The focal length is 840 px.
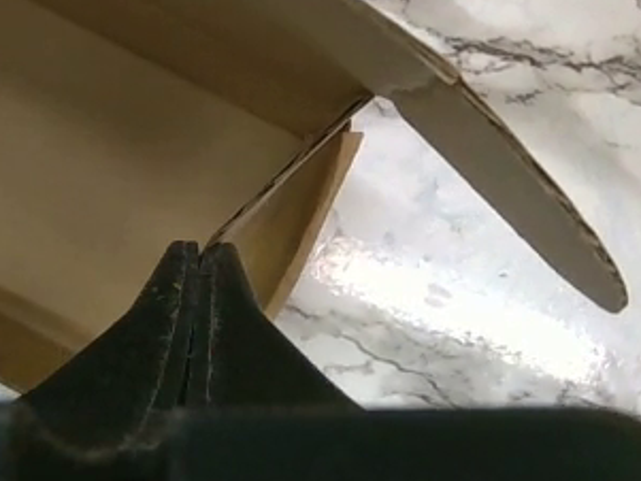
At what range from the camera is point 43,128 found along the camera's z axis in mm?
252

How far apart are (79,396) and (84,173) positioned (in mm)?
182

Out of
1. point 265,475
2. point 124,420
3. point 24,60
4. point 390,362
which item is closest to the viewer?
point 265,475

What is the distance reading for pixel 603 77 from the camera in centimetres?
28.8

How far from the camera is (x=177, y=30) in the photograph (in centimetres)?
20.3

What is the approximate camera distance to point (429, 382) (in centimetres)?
27.3

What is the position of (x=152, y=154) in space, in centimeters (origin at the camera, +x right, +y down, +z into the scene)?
(-5.2, -2.7, 25.5)

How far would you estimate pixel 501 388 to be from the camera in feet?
0.903

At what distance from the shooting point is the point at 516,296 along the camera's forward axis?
0.913ft

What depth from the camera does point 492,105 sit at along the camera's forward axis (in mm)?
283

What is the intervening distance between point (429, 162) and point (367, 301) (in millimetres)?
50

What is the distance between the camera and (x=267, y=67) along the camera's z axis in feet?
0.637

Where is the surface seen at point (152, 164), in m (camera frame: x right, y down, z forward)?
(-0.052, -0.023, 0.255)

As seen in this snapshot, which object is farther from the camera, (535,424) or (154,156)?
(154,156)

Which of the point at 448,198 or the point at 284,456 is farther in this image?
the point at 448,198

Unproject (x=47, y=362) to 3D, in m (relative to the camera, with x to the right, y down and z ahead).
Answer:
(-0.080, 0.036, 0.244)

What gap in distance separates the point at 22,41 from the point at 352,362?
0.474ft

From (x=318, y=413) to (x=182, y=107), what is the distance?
0.748 feet

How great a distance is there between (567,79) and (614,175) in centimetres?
3.5

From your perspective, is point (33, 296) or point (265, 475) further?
point (33, 296)

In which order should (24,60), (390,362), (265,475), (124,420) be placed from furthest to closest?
(390,362) > (24,60) > (124,420) > (265,475)

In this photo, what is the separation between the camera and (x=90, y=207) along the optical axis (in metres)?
0.255

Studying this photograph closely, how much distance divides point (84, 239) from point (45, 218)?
0.045 feet
